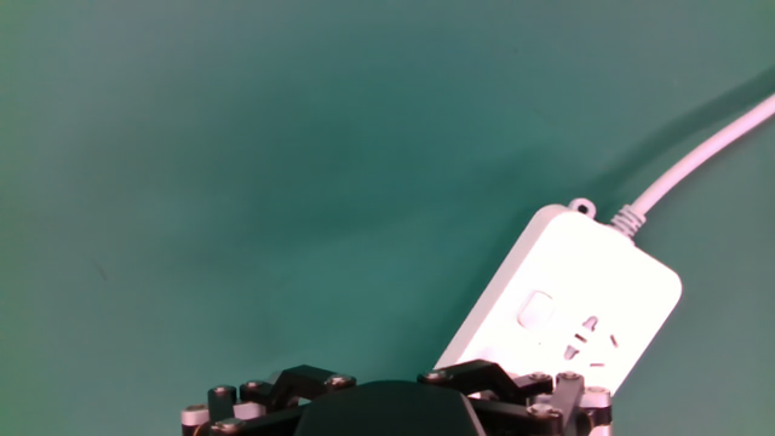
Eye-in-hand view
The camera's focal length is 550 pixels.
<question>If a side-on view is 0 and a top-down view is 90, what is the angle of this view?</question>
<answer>82 degrees</answer>
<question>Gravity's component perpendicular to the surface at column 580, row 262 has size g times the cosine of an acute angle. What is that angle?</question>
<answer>1 degree</answer>
